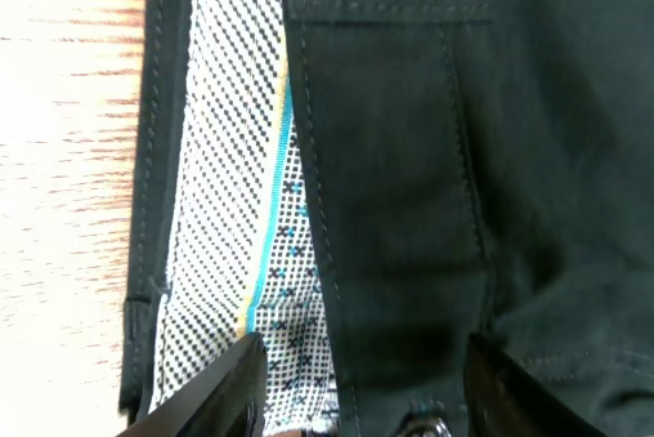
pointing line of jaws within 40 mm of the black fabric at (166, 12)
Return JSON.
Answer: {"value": false}
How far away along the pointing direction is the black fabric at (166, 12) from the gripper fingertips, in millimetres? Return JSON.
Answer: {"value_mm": 21}
